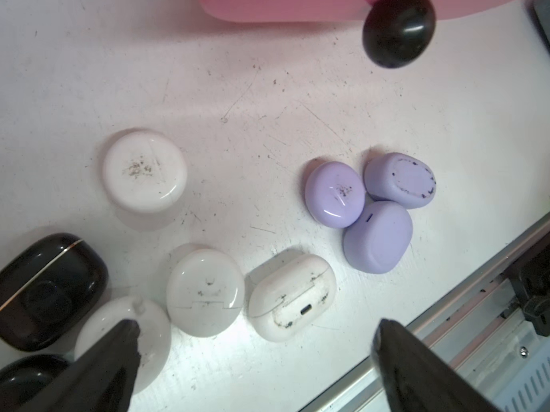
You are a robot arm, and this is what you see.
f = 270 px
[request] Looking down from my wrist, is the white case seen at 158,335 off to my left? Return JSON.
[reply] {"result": true}
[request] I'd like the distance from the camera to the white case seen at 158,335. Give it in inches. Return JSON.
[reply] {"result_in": 6.0}
